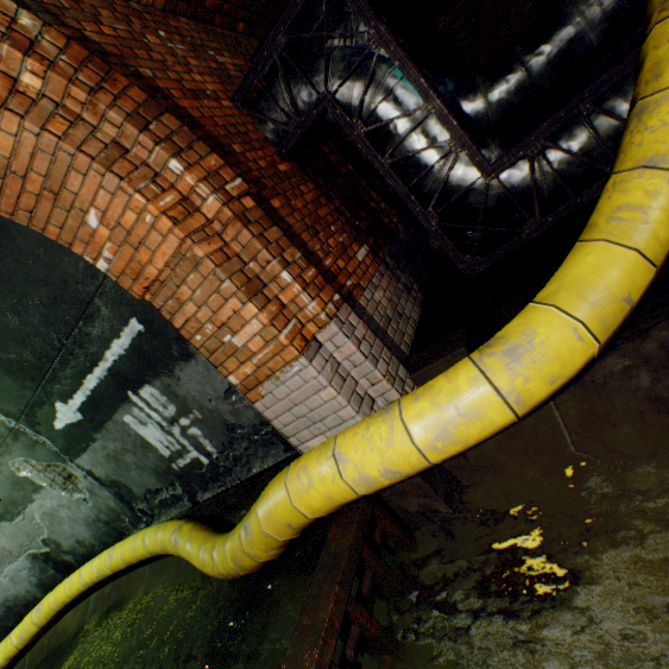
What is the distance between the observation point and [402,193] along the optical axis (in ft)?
11.1

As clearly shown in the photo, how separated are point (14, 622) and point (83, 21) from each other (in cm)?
970

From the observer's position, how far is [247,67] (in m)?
4.16

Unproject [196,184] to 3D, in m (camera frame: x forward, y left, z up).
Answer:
(2.32, 0.86, 0.93)

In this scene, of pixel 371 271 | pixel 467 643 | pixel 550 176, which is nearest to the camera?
pixel 467 643

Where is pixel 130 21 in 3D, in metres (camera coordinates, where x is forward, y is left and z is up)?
(2.92, 1.62, 2.49)

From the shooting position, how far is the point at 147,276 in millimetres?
2471

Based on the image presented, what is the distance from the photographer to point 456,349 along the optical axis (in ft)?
8.90

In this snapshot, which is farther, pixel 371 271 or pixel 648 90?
pixel 371 271

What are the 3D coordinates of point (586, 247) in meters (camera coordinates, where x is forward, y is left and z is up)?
(2.02, -1.34, 0.46)

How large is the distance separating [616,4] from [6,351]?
6920 mm

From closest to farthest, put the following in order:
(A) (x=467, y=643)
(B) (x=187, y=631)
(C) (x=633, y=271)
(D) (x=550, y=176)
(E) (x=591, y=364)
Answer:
(C) (x=633, y=271) → (A) (x=467, y=643) → (E) (x=591, y=364) → (D) (x=550, y=176) → (B) (x=187, y=631)

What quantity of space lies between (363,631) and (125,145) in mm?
3083

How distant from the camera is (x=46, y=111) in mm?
1954

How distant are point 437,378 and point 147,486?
5050 mm

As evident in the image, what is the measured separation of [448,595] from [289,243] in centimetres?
244

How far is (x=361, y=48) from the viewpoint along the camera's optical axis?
3.82m

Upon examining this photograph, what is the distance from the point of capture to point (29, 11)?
1993 millimetres

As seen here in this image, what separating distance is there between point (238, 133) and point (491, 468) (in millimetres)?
3302

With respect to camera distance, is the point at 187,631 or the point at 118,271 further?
the point at 187,631

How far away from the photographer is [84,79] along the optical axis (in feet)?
6.77

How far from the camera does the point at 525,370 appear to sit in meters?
1.89

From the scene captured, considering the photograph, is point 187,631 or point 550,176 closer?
point 550,176
